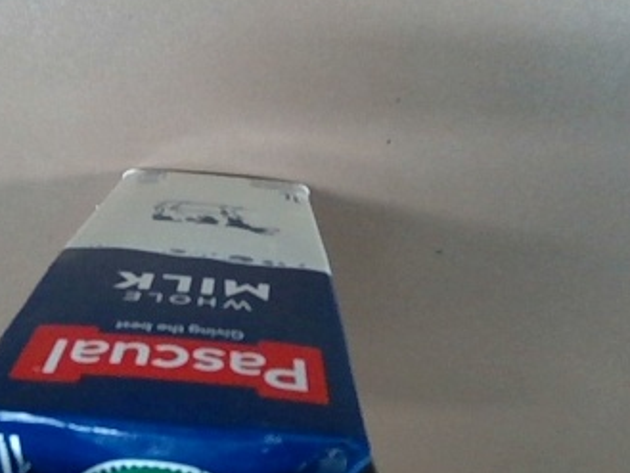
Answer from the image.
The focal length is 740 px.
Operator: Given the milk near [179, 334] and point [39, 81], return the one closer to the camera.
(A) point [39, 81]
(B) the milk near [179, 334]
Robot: B
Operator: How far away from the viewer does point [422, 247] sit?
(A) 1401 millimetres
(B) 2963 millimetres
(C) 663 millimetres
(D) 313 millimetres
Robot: D
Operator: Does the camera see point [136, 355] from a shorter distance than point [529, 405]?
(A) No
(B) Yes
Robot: B
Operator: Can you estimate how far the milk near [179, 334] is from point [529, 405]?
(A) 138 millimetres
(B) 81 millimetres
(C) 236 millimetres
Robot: C
